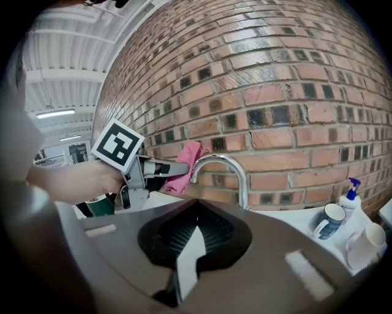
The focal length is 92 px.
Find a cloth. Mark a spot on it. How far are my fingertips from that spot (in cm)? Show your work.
Where the fingertips would meet: pixel (191, 198), depth ≈ 10.7 cm
Cloth: pixel (187, 157), depth ≈ 22.9 cm
Forward = object depth − fingertip depth = 22.9 − 10.7 = 12.2 cm
Right of the fingertips ≈ -1.7 cm
Down from the fingertips ≈ -4.6 cm
Distance = √(forward² + right² + down²) = √(12.2² + (-1.7)² + (-4.6)²) = 13.1 cm
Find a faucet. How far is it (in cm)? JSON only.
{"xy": [227, 162], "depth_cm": 19.3}
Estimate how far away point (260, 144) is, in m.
0.223
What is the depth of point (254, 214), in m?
0.065
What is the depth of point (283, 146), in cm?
19.3
